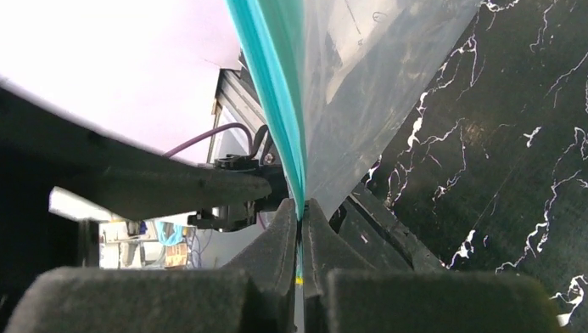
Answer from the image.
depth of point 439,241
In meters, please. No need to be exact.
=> about 0.32 m
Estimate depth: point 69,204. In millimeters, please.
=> about 167 mm
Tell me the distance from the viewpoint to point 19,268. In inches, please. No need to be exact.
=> about 5 in
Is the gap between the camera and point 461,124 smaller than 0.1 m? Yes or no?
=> no
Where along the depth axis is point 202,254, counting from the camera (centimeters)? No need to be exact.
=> about 85 cm
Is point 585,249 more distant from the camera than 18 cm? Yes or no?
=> yes
